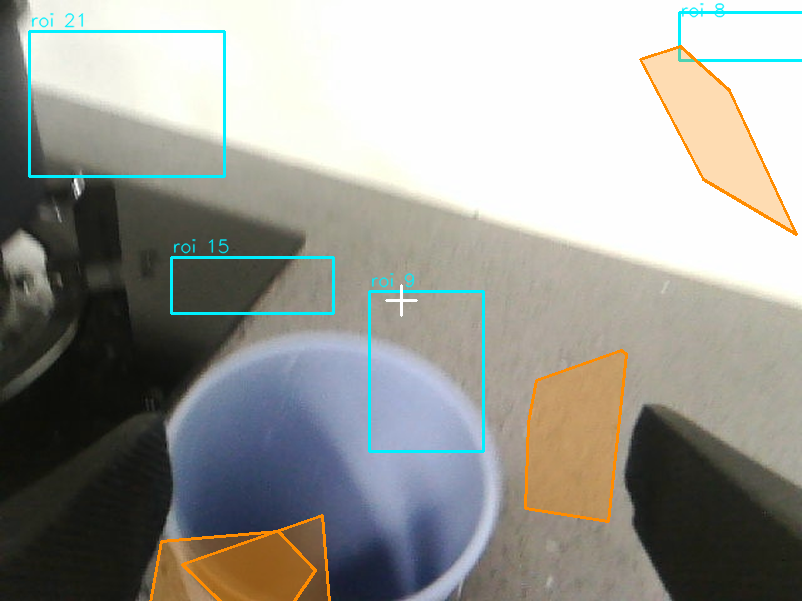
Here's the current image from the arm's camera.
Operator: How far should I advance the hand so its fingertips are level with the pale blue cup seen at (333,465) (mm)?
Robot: 78 millimeters
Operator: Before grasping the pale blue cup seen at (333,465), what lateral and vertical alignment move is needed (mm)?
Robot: Left: 24 millimeters, down: 61 millimeters
